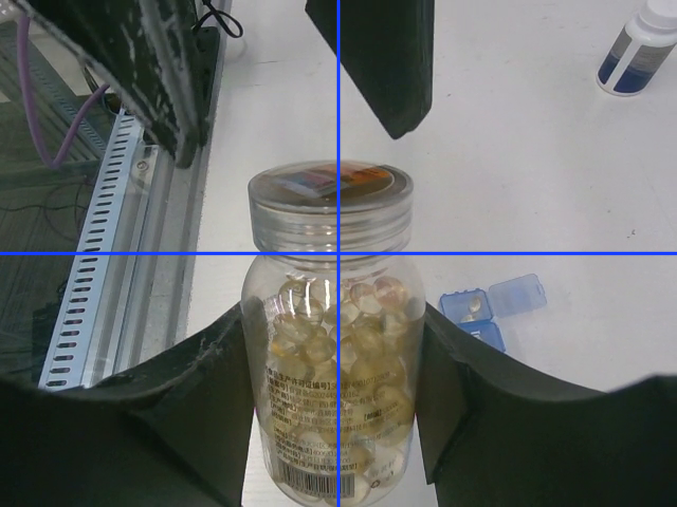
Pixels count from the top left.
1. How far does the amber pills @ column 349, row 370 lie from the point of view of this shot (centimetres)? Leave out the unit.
9.7
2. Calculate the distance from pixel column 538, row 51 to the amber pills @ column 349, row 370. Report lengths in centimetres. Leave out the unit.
53.8
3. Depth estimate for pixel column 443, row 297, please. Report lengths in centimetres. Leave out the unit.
33.9
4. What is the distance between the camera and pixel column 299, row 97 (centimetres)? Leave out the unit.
48.5
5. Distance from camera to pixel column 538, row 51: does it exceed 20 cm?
yes
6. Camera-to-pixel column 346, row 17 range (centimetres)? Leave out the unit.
13.9
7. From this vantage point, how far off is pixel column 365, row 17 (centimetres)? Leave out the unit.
13.4
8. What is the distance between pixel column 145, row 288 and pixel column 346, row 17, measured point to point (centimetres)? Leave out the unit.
33.1
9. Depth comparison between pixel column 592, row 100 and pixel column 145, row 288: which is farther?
pixel column 592, row 100
